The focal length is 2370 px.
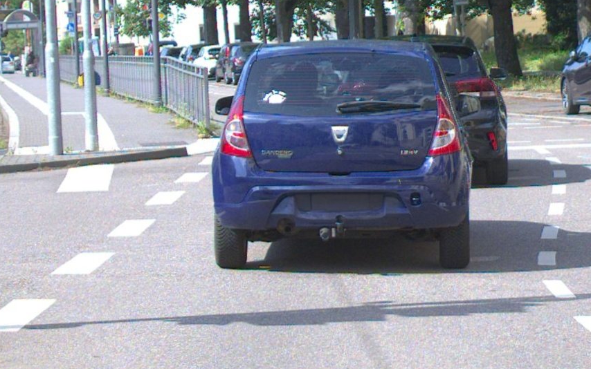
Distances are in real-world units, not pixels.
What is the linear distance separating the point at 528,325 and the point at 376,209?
9.35 feet

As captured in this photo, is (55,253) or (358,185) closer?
(358,185)

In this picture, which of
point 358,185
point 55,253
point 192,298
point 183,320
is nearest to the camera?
point 183,320

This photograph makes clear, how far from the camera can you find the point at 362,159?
15136mm

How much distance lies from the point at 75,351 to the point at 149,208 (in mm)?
9143

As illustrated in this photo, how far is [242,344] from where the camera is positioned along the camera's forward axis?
11.8 meters

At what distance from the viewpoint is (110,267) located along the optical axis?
15.6 m

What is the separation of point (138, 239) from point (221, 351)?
648 cm

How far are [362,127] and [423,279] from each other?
41.4 inches

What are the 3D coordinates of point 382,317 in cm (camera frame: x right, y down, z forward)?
(47, 71, 1283)

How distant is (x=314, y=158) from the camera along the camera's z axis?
15135 millimetres

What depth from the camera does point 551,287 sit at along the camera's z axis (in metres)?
14.4

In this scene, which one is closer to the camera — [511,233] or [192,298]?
[192,298]

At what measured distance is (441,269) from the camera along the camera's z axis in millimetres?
15509

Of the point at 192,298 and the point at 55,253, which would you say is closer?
the point at 192,298

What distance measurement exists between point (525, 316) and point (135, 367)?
2.86m

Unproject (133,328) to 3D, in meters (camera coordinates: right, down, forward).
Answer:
(-0.84, 0.75, 12.46)

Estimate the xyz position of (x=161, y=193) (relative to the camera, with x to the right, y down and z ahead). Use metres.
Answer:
(-1.26, 0.08, 22.44)

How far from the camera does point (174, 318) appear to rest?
504 inches

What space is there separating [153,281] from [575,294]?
8.66 ft

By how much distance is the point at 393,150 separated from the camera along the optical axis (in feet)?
49.6

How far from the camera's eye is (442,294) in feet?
45.9

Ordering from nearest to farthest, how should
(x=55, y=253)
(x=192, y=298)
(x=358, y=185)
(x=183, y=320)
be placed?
(x=183, y=320) < (x=192, y=298) < (x=358, y=185) < (x=55, y=253)
